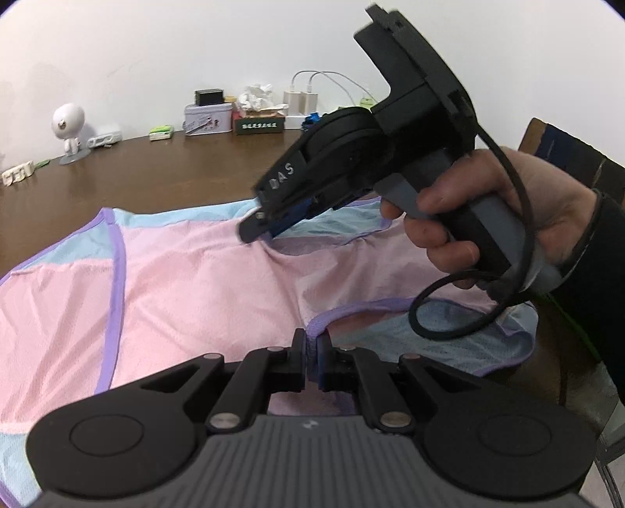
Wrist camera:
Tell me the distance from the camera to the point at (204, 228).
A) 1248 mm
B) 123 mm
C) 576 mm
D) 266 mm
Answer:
D) 266 mm
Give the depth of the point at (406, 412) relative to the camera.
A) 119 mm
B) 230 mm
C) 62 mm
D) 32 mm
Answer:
C) 62 mm
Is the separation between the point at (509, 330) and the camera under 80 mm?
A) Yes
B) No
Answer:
B) No
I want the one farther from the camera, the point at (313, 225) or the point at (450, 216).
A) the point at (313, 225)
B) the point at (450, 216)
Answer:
A) the point at (313, 225)
